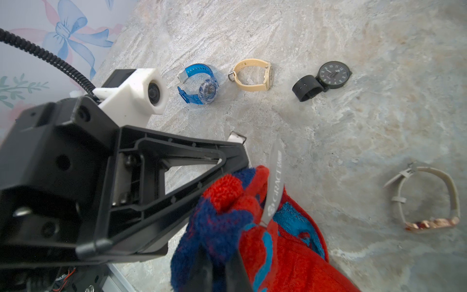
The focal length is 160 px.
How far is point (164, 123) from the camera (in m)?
0.33
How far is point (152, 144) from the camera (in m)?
0.10
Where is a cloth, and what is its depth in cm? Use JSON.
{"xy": [282, 250], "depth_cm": 19.1}
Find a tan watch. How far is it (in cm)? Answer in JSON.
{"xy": [250, 62], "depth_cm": 28.4}
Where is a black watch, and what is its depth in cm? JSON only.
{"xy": [334, 72], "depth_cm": 23.5}
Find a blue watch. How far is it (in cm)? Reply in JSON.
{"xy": [206, 94], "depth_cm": 28.2}
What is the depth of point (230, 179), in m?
0.09
